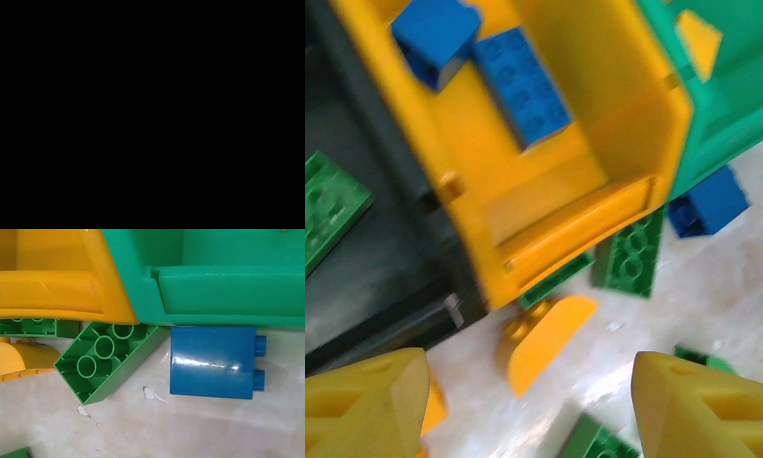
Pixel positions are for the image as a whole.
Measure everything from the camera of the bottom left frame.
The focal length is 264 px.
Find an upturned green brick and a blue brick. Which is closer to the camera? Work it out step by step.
Upturned green brick: at (105, 361), depth ≈ 15.2 cm
Blue brick: at (212, 362), depth ≈ 11.8 cm
Depths: 11.8 < 15.2
Closer to the camera: blue brick
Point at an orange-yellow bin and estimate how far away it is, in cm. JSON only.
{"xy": [42, 284], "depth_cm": 12.8}
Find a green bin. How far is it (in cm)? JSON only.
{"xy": [275, 291], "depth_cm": 10.0}
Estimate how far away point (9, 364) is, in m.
0.15
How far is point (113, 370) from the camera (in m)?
0.16
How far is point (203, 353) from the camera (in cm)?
11.8
